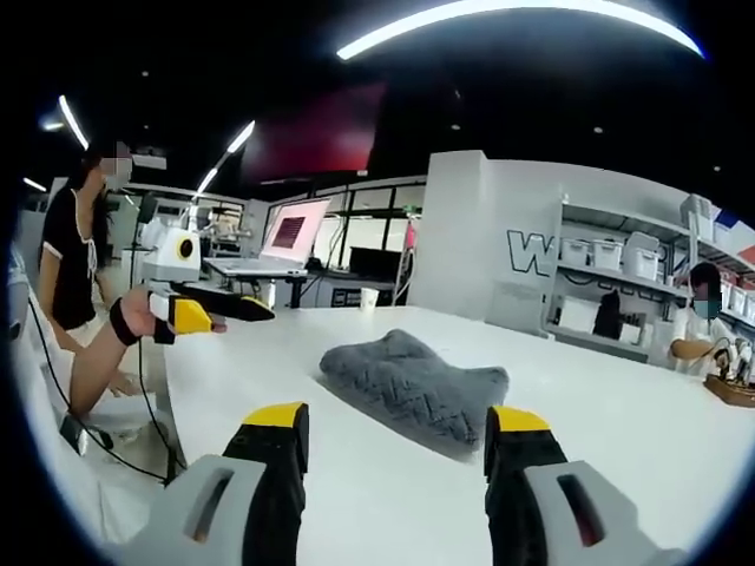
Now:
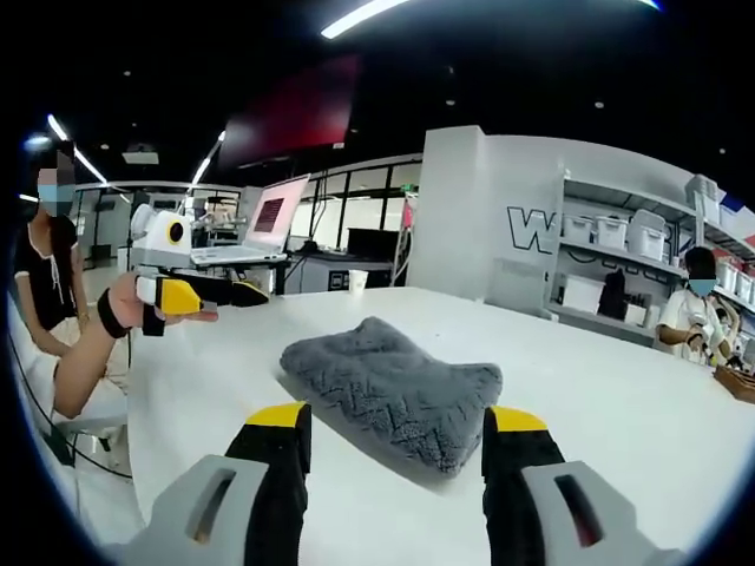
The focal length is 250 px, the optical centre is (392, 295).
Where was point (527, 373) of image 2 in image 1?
[527, 380]
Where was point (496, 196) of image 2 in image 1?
[496, 219]
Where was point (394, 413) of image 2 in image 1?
[430, 400]
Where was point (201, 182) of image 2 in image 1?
[206, 191]
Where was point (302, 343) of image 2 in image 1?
[341, 348]
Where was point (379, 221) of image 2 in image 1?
[381, 240]
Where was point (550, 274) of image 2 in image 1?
[547, 296]
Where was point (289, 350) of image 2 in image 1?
[330, 354]
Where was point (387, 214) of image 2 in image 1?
[389, 234]
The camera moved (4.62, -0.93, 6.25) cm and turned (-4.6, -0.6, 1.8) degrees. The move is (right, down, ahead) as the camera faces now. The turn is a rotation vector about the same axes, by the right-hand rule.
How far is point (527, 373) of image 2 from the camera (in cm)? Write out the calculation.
Match in image 1: (527, 380)
Lens distortion: too large to triangulate
Estimated depth ≈ 40.6 cm
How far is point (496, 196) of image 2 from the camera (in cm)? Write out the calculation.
Match in image 1: (496, 219)
Lens distortion: too large to triangulate
Estimated depth ≈ 250.5 cm
